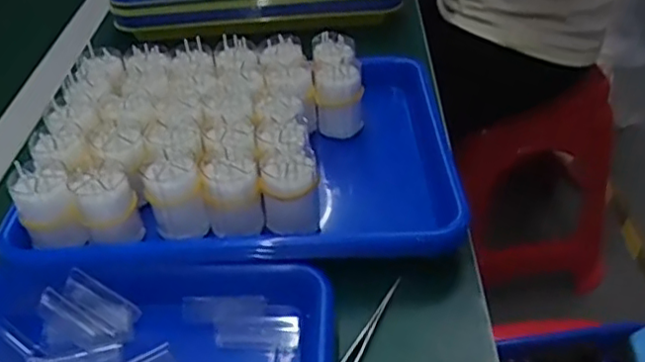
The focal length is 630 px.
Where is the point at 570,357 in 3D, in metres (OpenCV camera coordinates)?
(0.259, 0.185, 0.660)

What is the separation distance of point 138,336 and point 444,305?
208mm

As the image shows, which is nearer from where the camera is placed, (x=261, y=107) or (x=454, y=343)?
(x=454, y=343)

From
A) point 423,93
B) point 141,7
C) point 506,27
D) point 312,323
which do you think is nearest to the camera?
point 312,323

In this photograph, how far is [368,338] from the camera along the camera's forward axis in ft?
1.43

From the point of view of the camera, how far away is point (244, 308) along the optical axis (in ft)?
1.40

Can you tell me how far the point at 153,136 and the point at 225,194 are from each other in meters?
0.08

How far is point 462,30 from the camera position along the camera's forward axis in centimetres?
119.9

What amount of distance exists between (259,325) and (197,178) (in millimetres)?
109

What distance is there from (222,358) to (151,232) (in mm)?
118

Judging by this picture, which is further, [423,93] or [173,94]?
[423,93]

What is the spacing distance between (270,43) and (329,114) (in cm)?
9.1

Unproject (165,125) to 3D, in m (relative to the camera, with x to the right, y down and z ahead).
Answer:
(-0.120, -0.043, 0.483)

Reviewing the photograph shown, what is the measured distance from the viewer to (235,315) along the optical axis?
16.66 inches

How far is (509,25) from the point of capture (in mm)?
1109

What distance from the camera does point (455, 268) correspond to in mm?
441

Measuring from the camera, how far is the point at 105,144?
0.47 m

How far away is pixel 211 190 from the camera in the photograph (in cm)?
43.6

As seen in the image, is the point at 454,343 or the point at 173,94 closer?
the point at 454,343

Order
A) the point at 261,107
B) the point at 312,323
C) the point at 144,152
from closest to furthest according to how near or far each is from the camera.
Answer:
the point at 312,323, the point at 144,152, the point at 261,107

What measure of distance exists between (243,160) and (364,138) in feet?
0.54

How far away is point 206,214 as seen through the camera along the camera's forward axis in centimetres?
46.6

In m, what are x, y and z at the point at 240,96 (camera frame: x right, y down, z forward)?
(-0.067, -0.069, 0.519)
